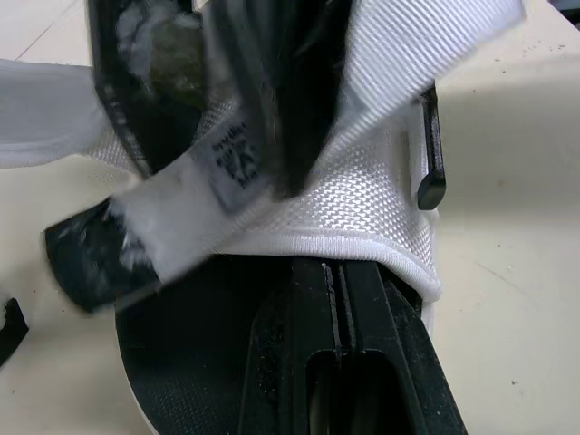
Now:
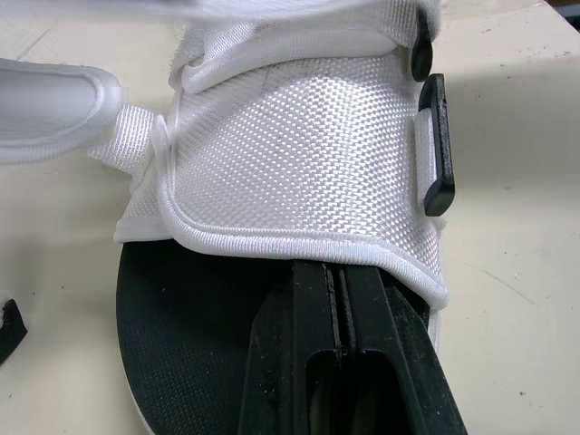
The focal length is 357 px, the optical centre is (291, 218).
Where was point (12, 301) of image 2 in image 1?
[13, 299]
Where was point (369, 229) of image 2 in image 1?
[362, 224]
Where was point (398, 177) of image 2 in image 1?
[391, 171]
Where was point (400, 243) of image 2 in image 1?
[393, 236]
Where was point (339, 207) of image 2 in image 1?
[333, 202]
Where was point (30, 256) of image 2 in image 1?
[30, 256]
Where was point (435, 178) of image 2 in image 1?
[427, 173]
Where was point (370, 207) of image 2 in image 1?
[363, 201]
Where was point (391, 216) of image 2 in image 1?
[384, 210]
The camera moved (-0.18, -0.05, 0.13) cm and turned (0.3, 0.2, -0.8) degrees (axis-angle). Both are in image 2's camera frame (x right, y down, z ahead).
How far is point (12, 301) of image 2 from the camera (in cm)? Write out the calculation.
Same point in image 1: (13, 299)
Lens distortion: small
With the camera's turn undone = (13, 299) rotated by (-0.3, -0.2, 0.8) degrees = (10, 297)
Disparity in y = 297 − 301 = -4 px, too small to triangulate
Estimated depth ≈ 12.1 cm
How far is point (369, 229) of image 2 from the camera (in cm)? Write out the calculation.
Same point in image 1: (362, 224)
Lens distortion: small
With the camera's turn undone = (362, 224) rotated by (-0.3, -0.2, 0.8) degrees = (361, 227)
Disparity in x = 361 − 369 = -8 px, too small to triangulate
Estimated depth ≈ 7.8 cm
